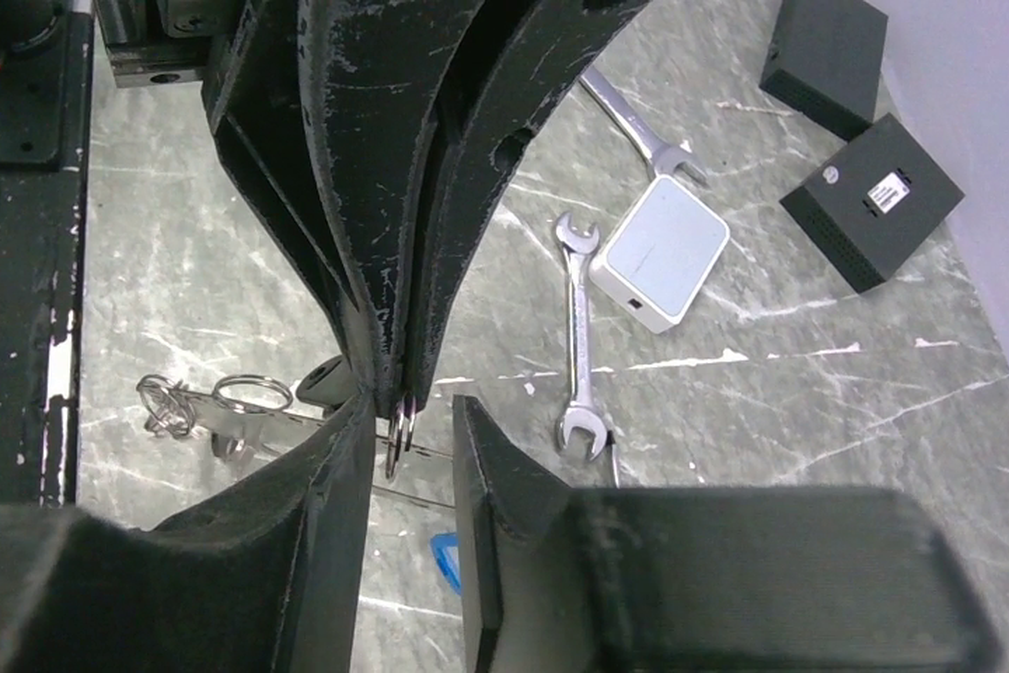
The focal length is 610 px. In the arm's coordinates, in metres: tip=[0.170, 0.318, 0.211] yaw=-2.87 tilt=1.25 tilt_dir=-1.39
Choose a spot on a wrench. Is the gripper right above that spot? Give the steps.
Wrench: pixel (582, 414)
Spot straight below the gripper: (415, 410)
Error right in the image ≈ 0.151 m
Error up in the image ≈ 0.054 m
Image right, in the arm's axes = (cos(yaw), sin(yaw)) = (cos(-2.87), sin(-2.87)) = (-0.963, -0.268)
Image up, in the arm's axes = (-sin(yaw), cos(yaw)) = (0.268, -0.963)
Move = error right · image right + error up · image up = 0.151 · (-0.963, -0.268) + 0.054 · (0.268, -0.963) = (-0.131, -0.092) m
Goal = tip + move = (0.170, 0.318) + (-0.131, -0.092) = (0.039, 0.226) m
Distance to move = √((-0.131)² + (-0.092)²) = 0.160 m
Lined up (within 0.02 m)? 0.160 ≥ 0.02, so no
